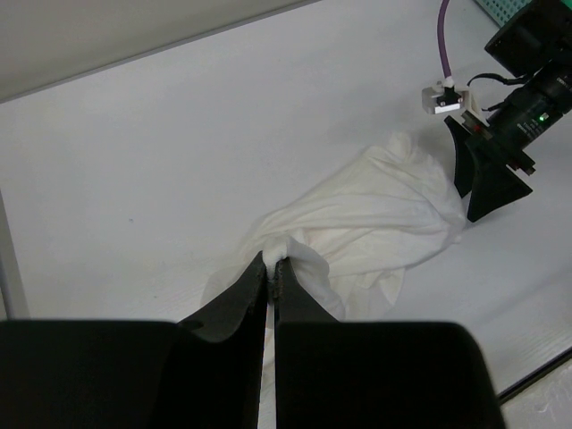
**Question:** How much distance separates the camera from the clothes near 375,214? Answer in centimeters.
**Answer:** 45.6

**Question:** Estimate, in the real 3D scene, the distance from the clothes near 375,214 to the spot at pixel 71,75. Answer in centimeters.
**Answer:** 55.9

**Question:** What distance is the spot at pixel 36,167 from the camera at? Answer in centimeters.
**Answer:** 51.9

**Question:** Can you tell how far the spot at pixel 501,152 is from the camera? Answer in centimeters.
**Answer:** 40.4

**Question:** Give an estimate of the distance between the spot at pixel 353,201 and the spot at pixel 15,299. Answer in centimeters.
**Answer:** 45.9

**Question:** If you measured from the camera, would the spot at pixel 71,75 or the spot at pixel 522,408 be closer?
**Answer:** spot at pixel 522,408

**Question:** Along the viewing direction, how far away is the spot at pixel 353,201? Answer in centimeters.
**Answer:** 46.9

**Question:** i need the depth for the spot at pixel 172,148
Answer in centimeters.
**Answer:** 53.7

